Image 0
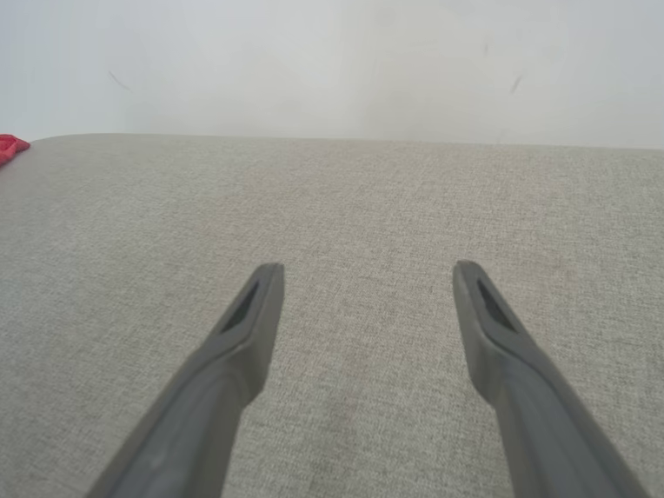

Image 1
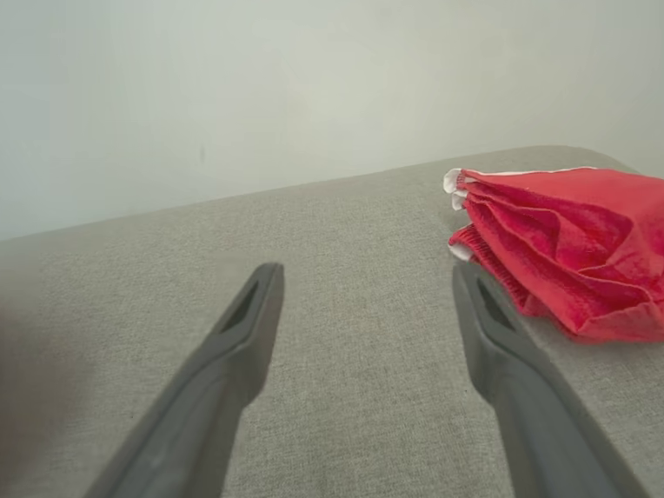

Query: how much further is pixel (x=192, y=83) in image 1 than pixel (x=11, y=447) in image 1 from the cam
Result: 29.0 cm.
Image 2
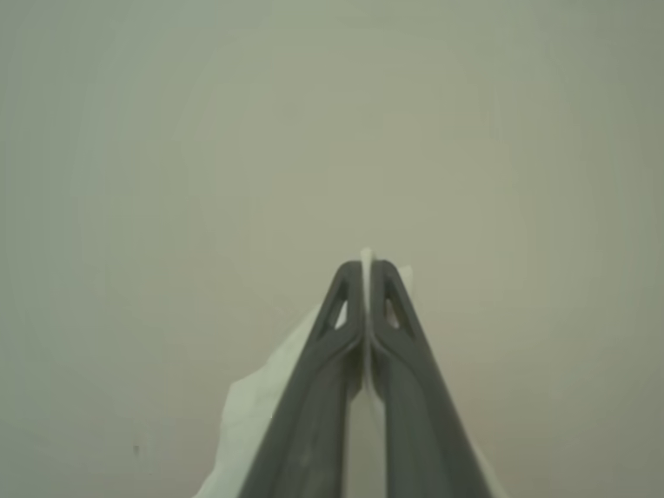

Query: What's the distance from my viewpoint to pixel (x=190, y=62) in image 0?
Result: 55.6 cm.
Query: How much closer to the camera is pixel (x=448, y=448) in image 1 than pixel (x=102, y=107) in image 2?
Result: 20.6 cm.
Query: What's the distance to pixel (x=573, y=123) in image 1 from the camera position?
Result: 54.3 cm.
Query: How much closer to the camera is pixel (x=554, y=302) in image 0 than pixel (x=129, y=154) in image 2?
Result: 21.6 cm.
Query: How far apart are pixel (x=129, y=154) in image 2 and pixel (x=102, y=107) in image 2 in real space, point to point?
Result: 4.9 cm.
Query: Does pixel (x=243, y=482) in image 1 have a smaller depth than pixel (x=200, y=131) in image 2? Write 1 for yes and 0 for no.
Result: 1
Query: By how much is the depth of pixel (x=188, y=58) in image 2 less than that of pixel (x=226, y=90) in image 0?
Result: 19.0 cm.
